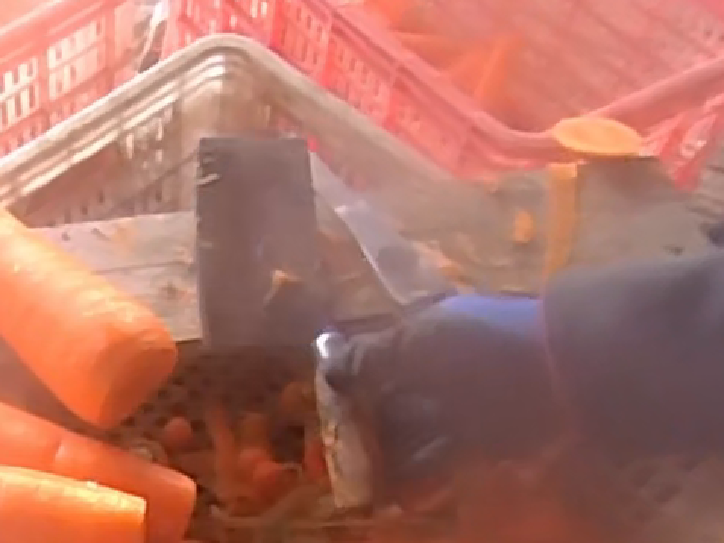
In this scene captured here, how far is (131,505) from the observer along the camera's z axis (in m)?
0.472

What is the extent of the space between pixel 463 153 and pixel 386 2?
507 millimetres

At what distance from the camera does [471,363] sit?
495mm

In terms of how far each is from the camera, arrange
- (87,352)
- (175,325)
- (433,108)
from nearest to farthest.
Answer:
(87,352) → (175,325) → (433,108)

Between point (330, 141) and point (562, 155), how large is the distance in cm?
16.6

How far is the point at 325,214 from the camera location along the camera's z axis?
66.7cm

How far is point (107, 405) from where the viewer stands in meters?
0.518

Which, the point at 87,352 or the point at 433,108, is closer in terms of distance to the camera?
the point at 87,352

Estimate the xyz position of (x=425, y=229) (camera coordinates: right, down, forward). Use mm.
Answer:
(39, -28, 675)

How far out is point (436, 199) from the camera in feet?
2.262

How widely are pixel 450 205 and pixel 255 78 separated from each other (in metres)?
0.205

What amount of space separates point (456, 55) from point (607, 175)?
457 mm

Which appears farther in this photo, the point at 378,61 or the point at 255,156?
the point at 378,61

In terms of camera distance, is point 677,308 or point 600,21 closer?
point 677,308

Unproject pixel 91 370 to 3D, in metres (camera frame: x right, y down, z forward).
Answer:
(-0.139, 0.052, 0.514)

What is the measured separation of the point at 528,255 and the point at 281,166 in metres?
0.164

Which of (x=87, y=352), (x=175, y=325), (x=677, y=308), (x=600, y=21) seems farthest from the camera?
(x=600, y=21)

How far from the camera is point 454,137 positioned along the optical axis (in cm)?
78.8

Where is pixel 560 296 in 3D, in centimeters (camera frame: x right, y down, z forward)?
(8.7, 1.0, 48.4)

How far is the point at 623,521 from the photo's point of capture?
2.697ft

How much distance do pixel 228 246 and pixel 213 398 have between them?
0.331 meters

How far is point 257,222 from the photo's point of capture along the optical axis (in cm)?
63.4

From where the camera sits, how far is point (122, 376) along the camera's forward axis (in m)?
0.514
